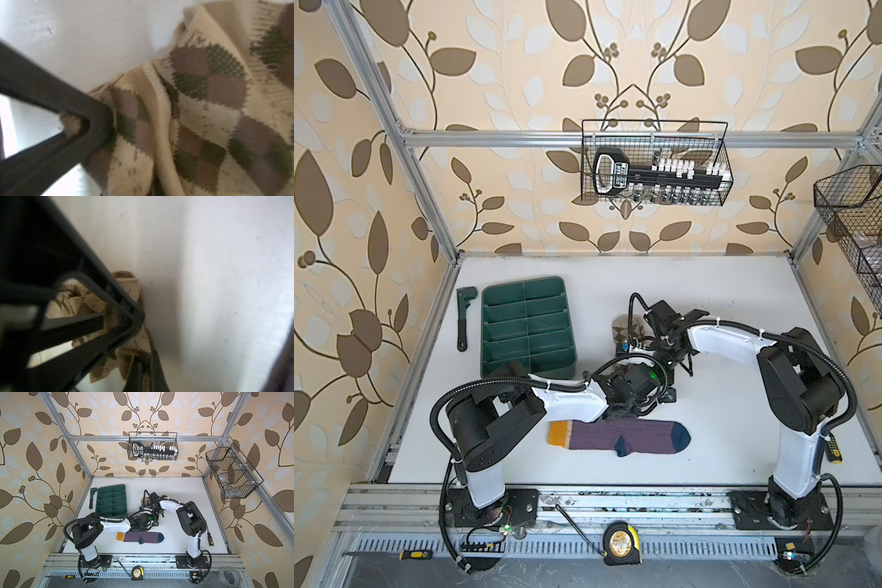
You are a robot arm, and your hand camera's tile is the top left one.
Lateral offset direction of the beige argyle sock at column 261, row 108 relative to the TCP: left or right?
right

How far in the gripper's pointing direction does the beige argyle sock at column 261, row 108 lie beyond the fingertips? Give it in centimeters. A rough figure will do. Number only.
1

